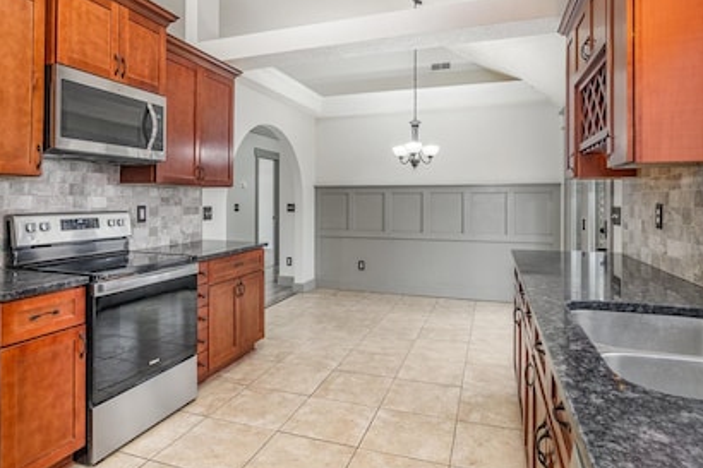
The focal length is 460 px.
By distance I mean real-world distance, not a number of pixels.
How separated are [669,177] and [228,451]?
103 inches

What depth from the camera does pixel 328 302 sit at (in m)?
5.74

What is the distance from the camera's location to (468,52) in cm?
432

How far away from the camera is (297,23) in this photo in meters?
4.58

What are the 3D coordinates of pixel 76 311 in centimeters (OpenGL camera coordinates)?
(-132, -36, -219)

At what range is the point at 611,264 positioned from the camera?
2700 millimetres

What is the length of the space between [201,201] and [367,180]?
296 cm

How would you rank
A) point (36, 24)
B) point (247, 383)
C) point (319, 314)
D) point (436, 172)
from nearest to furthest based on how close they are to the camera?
point (36, 24), point (247, 383), point (319, 314), point (436, 172)

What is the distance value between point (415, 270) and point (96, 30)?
4725 millimetres

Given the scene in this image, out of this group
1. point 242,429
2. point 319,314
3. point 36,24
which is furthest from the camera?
point 319,314

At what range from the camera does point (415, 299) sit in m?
6.03

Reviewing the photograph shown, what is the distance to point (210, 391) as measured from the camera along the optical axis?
316 cm

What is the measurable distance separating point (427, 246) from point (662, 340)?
444 centimetres

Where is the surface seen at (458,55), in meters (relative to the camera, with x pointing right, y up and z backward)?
(1.22, 2.06, -5.04)

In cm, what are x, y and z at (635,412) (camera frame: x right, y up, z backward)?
(52, -32, -89)

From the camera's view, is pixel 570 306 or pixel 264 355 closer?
pixel 570 306

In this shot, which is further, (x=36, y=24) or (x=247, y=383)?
(x=247, y=383)

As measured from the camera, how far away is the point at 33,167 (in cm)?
220

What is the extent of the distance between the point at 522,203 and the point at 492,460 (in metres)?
3.94

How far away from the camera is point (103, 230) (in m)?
2.95

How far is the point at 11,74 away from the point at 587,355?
260 centimetres

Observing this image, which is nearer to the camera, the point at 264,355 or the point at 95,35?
the point at 95,35

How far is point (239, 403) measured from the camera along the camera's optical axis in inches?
118
